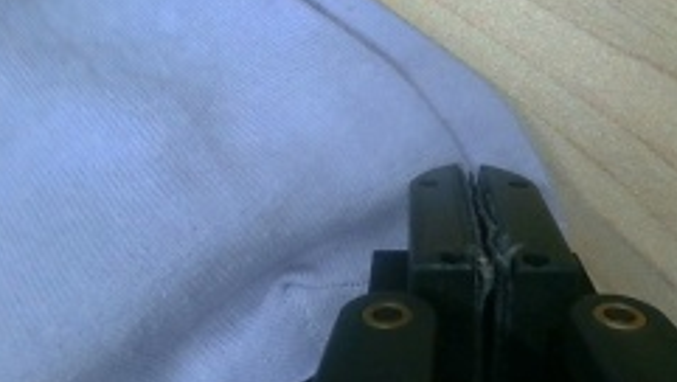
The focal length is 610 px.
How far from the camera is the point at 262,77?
0.12 metres

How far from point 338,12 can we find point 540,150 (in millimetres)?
49

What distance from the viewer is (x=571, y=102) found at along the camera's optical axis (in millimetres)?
113

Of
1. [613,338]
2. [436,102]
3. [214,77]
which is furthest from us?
[214,77]

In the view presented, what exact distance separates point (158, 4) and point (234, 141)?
0.04 meters

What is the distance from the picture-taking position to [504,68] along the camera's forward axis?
11.8 centimetres

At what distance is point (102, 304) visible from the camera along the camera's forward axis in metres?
0.12

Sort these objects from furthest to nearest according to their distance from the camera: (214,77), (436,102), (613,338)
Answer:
(214,77)
(436,102)
(613,338)

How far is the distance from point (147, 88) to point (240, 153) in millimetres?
28

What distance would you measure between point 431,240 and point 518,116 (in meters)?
0.04

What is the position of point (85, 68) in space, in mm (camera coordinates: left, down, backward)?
(54, -27, -139)

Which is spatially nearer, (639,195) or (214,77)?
(639,195)

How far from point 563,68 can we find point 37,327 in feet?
0.36

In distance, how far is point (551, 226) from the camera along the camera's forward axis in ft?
0.27

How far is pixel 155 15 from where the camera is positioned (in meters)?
0.14

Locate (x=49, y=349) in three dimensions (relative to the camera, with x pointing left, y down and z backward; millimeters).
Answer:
(52, 29, -117)

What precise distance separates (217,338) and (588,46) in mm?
89

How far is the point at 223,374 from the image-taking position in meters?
0.11

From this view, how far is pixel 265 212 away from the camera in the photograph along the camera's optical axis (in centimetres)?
11.3

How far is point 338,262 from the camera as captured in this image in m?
0.11

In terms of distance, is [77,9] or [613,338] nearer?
[613,338]

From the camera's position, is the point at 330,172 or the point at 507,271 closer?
the point at 507,271

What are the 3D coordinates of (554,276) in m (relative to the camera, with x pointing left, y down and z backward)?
(-0.027, 0.011, -0.074)
